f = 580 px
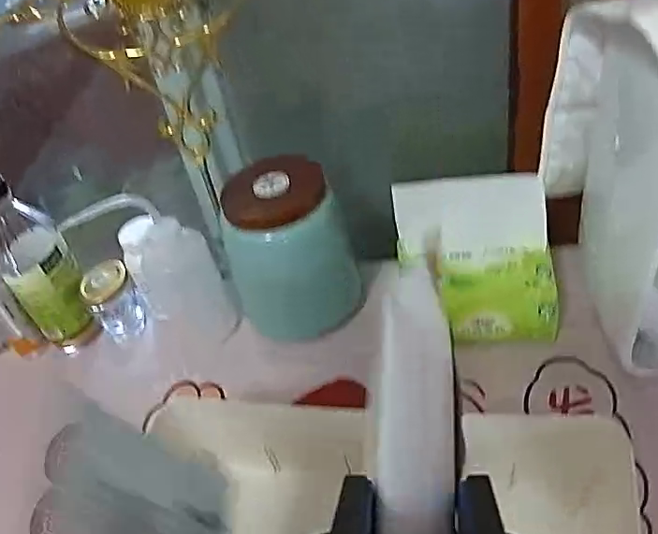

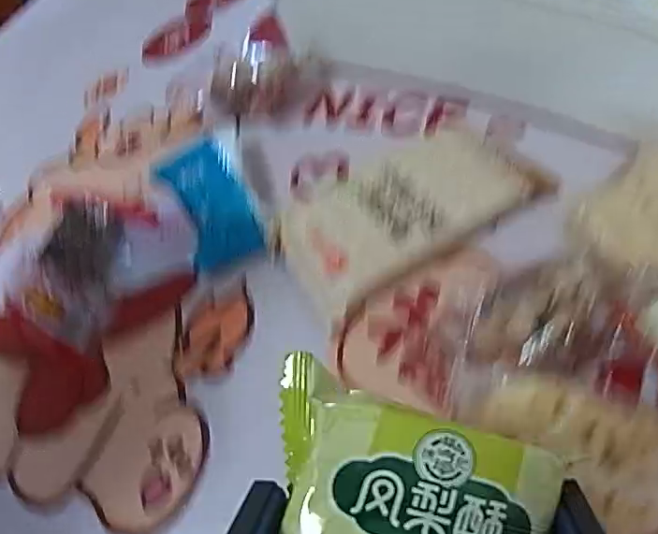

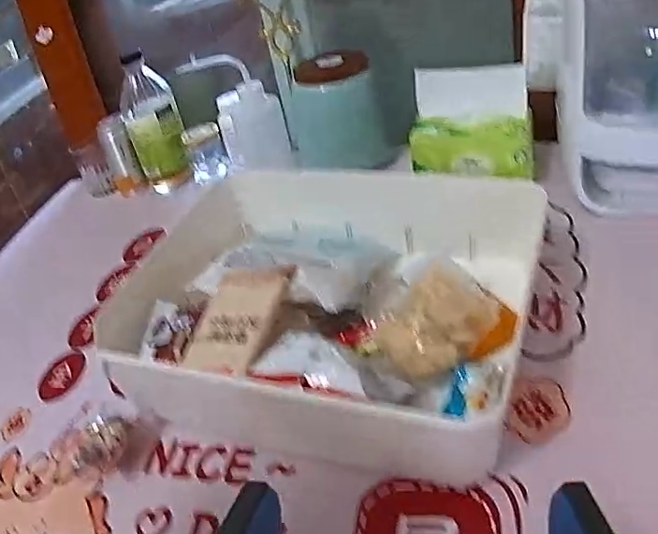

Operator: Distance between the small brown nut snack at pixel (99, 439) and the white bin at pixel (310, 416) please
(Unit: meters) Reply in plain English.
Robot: They're about 0.185 m apart.
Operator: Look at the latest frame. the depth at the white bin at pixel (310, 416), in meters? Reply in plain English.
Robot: I'd estimate 0.333 m.
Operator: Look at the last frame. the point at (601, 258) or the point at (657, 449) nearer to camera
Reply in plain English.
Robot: The closer one is the point at (657, 449).
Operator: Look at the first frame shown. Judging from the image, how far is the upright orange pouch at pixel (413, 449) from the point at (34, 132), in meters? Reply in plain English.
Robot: I get 0.531 m.
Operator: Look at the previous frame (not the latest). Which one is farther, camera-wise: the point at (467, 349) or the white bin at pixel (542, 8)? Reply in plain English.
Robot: the white bin at pixel (542, 8)
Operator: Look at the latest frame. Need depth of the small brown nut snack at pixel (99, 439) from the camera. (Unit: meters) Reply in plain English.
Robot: That's 0.401 m.
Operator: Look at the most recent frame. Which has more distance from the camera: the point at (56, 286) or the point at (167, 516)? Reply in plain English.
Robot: Farther: the point at (56, 286)
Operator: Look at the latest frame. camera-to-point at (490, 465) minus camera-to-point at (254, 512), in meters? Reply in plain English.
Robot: Roughly 0.221 m farther from the camera.
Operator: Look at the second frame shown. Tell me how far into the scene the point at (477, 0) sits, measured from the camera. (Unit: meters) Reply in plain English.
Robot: 0.249 m.
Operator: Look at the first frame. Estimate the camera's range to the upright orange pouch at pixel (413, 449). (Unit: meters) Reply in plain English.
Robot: Around 0.106 m.
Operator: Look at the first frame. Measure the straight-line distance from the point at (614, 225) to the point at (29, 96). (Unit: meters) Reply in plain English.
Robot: ~0.520 m
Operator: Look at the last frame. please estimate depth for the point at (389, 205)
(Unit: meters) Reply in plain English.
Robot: Close to 0.509 m.
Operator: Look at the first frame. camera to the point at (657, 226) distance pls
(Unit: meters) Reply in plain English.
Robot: I'd estimate 0.308 m.
